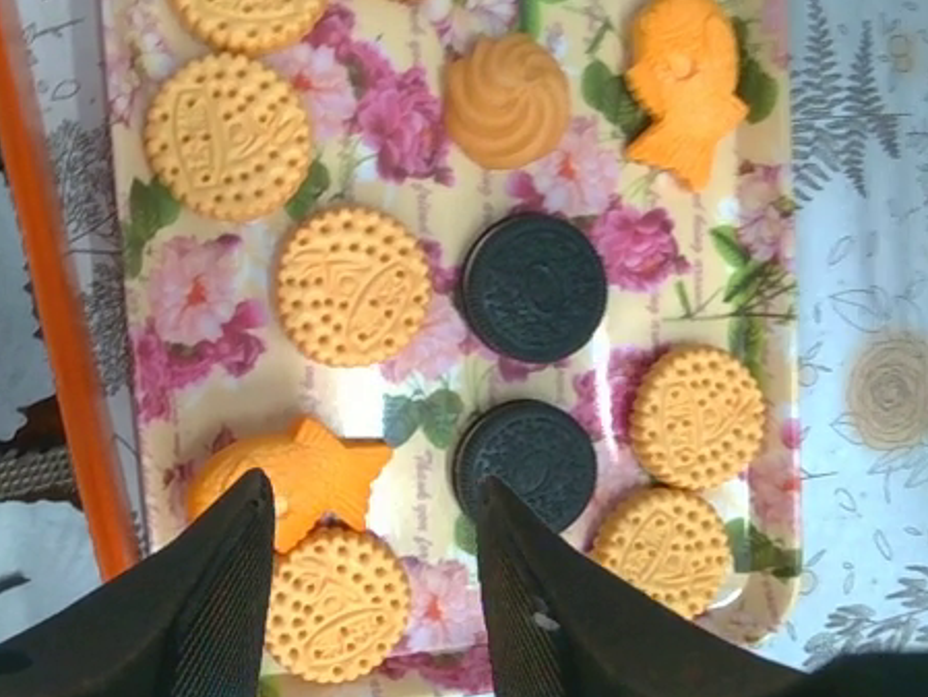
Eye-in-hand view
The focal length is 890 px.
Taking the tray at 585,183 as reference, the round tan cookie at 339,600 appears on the left side in the photo.
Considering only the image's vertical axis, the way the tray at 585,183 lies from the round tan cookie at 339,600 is up.
